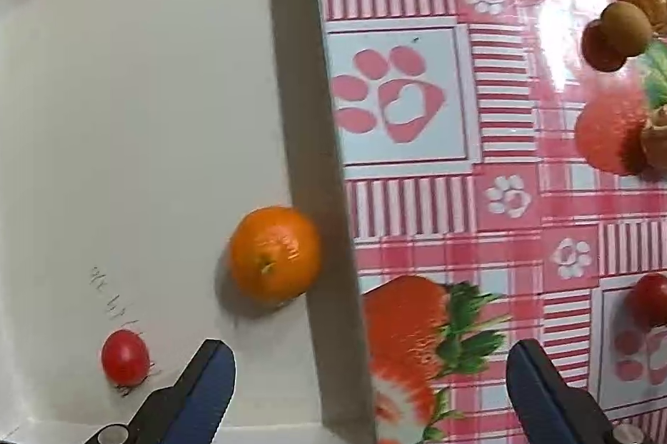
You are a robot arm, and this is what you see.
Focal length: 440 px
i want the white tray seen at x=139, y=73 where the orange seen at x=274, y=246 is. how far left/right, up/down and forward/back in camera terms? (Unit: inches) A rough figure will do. 3 inches right; 3 inches down; 1 inch back
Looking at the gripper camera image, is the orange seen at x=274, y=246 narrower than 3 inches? yes
